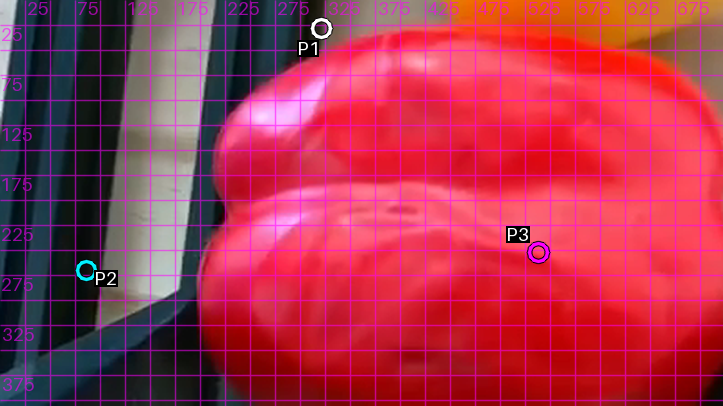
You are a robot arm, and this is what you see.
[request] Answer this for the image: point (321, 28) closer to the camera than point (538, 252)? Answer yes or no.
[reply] No.
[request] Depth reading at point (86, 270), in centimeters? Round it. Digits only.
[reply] 16
